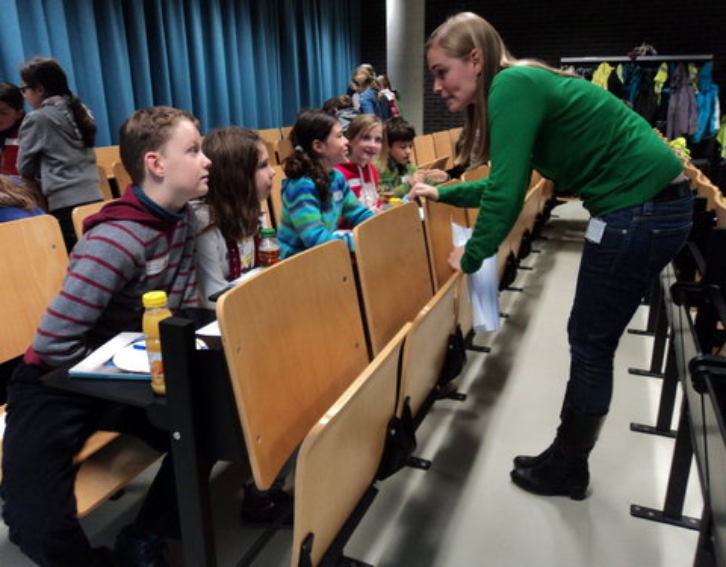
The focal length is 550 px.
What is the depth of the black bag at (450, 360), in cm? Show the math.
Edges: (458, 325), (444, 386)
Physical size parallel to the image plane ≈ 20.4 cm
Size in the image = √((458 − 444)² + (386 − 325)²) = 63 px
Distance from the camera = focal length × physical size / size in the image = 550 × 20.4 / 63 = 178.1 cm
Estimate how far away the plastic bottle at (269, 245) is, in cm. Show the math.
Edges: (267, 228), (267, 267)
Physical size parallel to the image plane ≈ 12.5 cm
Size in the image = 267 − 228 = 39 px
Distance from the camera = focal length × physical size / size in the image = 550 × 12.5 / 39 = 176.3 cm
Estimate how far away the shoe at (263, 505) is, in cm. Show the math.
Edges: (240, 505), (292, 505)
Physical size parallel to the image plane ≈ 15.0 cm
Size in the image = 292 − 240 = 52 px
Distance from the camera = focal length × physical size / size in the image = 550 × 15.0 / 52 = 158.7 cm
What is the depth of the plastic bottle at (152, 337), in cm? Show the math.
Edges: (158, 291), (155, 393)
Physical size parallel to the image plane ≈ 18.7 cm
Size in the image = √((158 − 155)² + (393 − 291)²) = 102 px
Distance from the camera = focal length × physical size / size in the image = 550 × 18.7 / 102 = 100.8 cm
